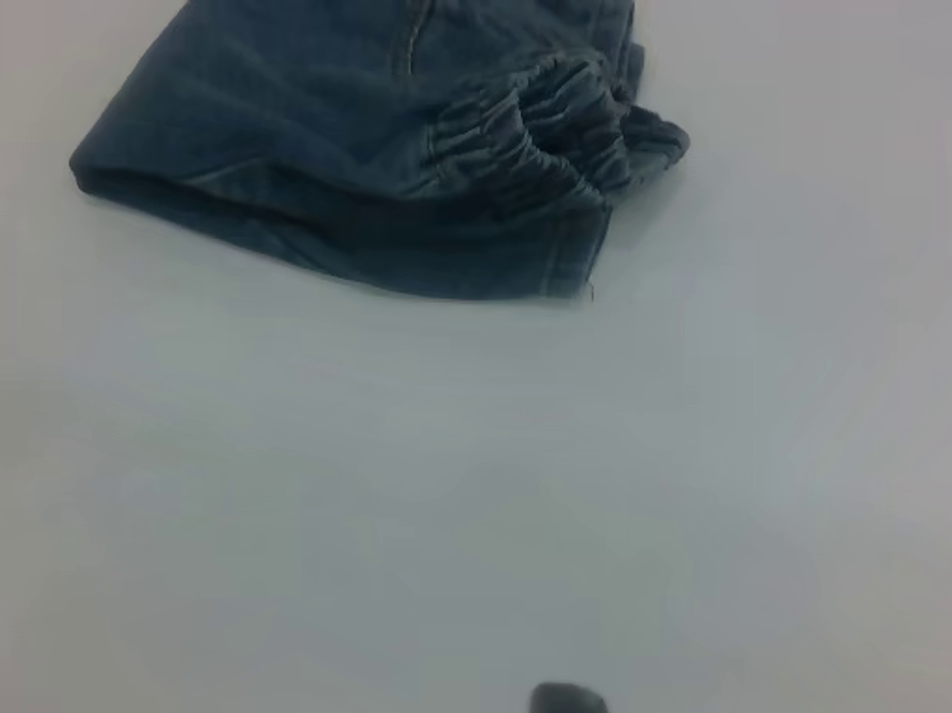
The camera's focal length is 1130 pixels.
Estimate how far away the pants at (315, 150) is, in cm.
54.0
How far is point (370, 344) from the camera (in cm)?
51.8
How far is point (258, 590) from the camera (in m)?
0.451
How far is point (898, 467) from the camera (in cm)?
48.3
